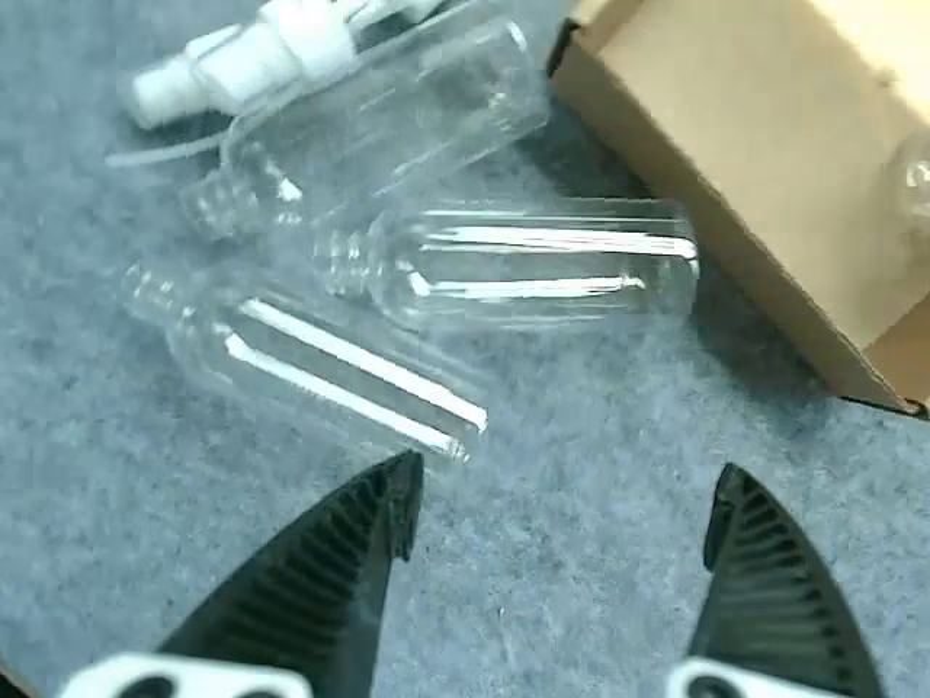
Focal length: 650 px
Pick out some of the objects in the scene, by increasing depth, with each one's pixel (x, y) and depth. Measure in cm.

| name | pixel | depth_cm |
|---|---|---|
| white spray nozzle | [167, 90] | 19.5 |
| clear plastic bottle | [455, 89] | 21.7 |
| clear plastic bottle | [318, 362] | 21.7 |
| clear plastic bottle | [449, 266] | 21.9 |
| cardboard box | [779, 125] | 22.5 |

